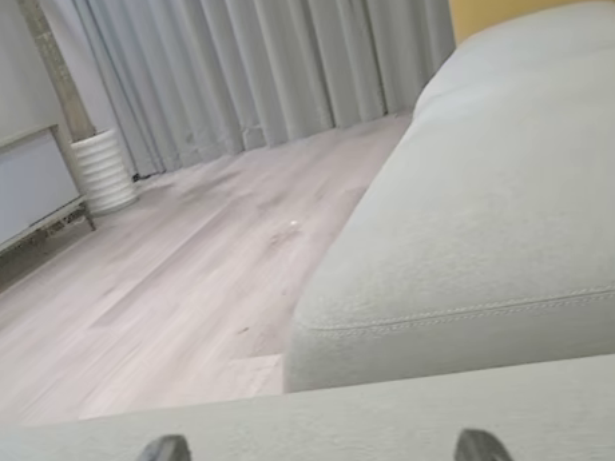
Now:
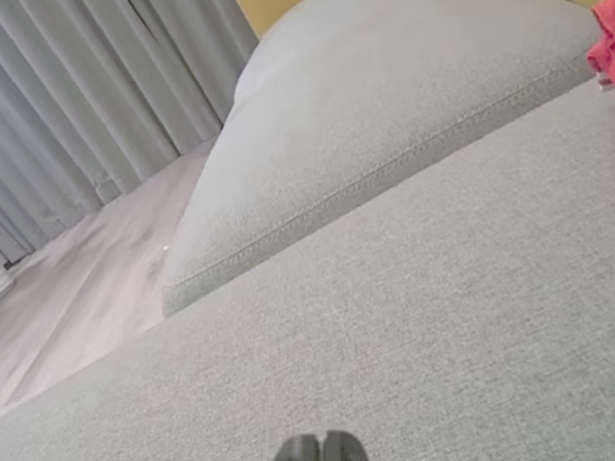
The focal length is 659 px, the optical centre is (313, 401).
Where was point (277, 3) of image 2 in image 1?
[488, 12]
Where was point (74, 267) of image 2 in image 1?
[197, 206]
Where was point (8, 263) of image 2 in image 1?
[137, 176]
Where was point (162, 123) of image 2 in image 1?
[329, 90]
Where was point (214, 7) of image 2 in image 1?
out of view
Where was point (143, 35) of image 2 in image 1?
out of view
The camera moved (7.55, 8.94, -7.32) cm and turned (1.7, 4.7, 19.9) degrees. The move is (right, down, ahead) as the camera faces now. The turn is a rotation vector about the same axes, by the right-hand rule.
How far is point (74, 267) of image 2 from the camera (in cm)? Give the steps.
Match in image 1: (197, 206)
Lens distortion: small
Without the rotation = (197, 206) rotated by (-1.7, -4.7, -19.9) degrees = (85, 284)
Parallax in y = 284 − 267 = 17 px
Pixels from centre = 284 − 401 = -117 px
Depth = (focal length × move down − pixels from centre × move ahead) ÷ parallax = (659 × 8.94 − (-117) × (-7.32)) ÷ 17 = (5891.46 − 856.44) ÷ 17 = 5035.02 ÷ 17 = 296.2 cm
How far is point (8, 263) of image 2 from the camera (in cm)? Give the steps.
Match in image 1: (137, 176)
Lens distortion: small
Without the rotation = (137, 176) rotated by (-1.7, -4.7, -19.9) degrees = (15, 275)
Parallax in y = 275 − 263 = 12 px
Pixels from centre = 275 − 401 = -126 px
Depth = (focal length × move down − pixels from centre × move ahead) ÷ parallax = (659 × 8.94 − (-126) × (-7.32)) ÷ 12 = (5891.46 − 922.32) ÷ 12 = 4969.14 ÷ 12 = 414.1 cm
